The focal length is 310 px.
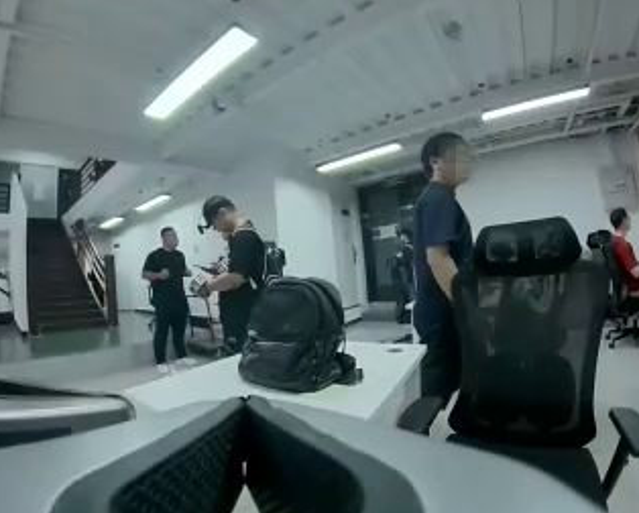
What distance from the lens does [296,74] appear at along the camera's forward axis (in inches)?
92.35

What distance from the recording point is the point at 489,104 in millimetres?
3267

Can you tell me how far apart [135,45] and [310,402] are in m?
2.599

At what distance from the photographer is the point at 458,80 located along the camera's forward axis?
9.916ft

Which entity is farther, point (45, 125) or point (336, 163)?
point (336, 163)

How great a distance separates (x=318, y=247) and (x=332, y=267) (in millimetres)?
475

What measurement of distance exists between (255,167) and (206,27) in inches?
95.80

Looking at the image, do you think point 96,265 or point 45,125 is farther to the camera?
point 96,265

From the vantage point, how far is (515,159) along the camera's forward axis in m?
4.094

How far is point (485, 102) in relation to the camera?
10.787 ft

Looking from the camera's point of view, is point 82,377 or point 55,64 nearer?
point 55,64

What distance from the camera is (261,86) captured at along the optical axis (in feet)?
8.095

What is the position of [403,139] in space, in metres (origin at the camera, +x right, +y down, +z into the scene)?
(1.280, -1.695, 4.418)

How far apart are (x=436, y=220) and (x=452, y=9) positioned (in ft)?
6.360

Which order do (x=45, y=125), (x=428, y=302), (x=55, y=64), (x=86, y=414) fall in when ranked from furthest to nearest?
(x=45, y=125), (x=55, y=64), (x=428, y=302), (x=86, y=414)

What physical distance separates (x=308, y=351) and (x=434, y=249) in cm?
74.1

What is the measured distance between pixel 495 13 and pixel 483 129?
2094 millimetres

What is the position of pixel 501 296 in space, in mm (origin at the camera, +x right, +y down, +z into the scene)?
(612, 130, 996)

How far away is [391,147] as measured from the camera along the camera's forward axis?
3661 mm

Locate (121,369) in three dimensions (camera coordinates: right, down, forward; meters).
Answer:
(-2.270, 1.369, 2.995)

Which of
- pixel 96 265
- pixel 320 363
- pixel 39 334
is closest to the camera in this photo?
pixel 320 363

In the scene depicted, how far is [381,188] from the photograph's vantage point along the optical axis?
5345 millimetres

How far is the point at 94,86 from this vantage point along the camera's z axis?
2.070 m
